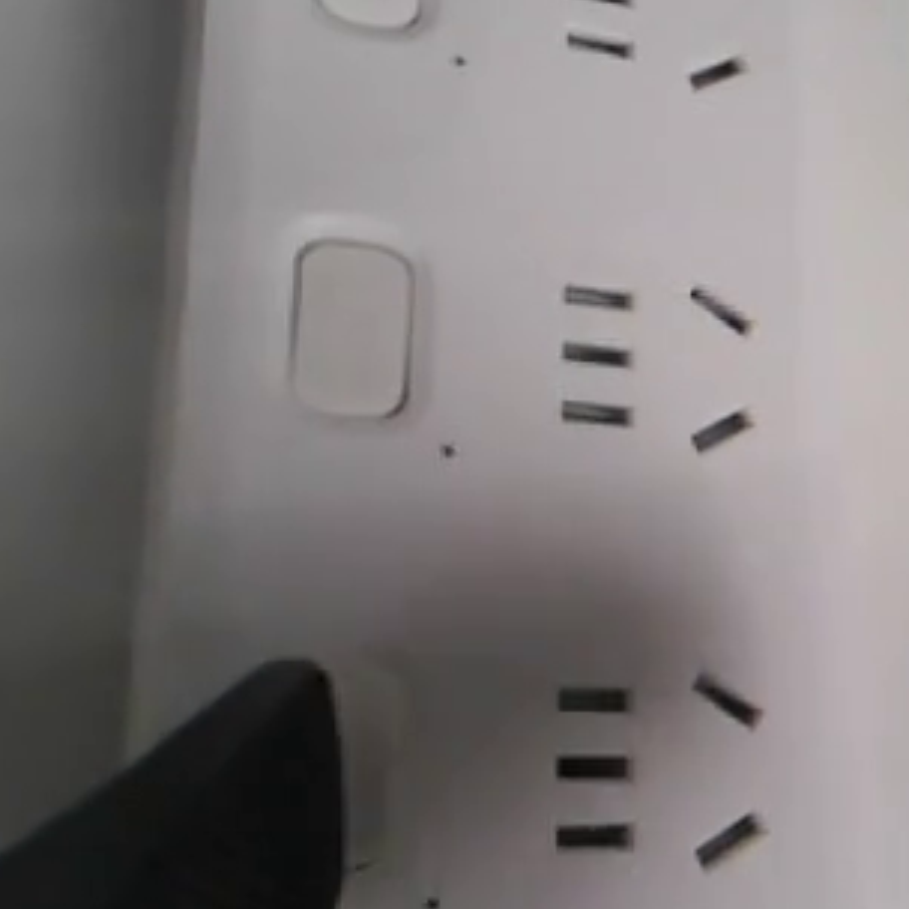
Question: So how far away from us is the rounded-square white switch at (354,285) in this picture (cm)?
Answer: 14.0 centimetres

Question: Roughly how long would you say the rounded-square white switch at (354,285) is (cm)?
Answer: 1.7 centimetres

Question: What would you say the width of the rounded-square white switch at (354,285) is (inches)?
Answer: 0.4 inches

